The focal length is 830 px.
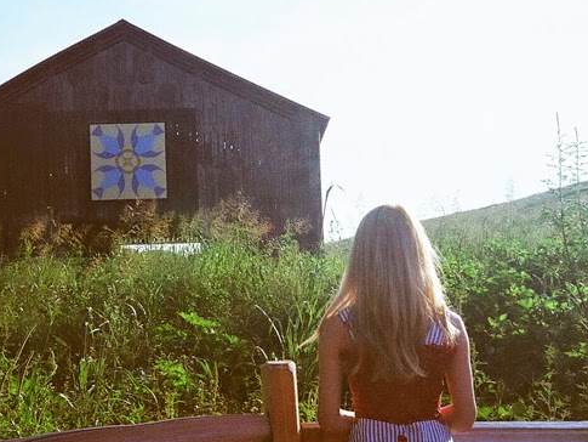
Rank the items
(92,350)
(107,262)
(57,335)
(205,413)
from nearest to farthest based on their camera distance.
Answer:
1. (205,413)
2. (92,350)
3. (57,335)
4. (107,262)

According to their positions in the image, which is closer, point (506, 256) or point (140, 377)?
point (140, 377)

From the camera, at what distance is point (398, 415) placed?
2.70 m

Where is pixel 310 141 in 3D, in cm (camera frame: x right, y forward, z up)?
(39, 1972, 188)

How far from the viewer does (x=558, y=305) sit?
6.30 meters

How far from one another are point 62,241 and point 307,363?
38.2 ft

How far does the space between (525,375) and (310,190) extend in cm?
1388

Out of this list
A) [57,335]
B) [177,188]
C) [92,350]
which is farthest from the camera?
[177,188]

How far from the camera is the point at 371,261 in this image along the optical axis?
2.70m

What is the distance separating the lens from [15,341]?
262 inches

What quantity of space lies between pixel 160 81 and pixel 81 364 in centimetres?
1489

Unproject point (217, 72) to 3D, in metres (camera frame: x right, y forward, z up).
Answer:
(-1.80, 19.41, 3.50)

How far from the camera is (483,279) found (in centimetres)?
688

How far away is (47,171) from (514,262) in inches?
534

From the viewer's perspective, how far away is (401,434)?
2692 millimetres

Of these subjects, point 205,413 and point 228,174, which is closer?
point 205,413

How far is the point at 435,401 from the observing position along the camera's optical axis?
2762 mm

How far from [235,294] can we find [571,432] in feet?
14.1

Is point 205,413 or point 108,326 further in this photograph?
point 108,326

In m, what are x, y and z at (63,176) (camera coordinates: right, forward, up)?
(-5.31, 18.70, 1.02)

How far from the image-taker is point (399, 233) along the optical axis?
2.69 m

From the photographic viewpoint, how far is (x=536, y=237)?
937 cm

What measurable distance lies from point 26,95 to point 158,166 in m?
3.69
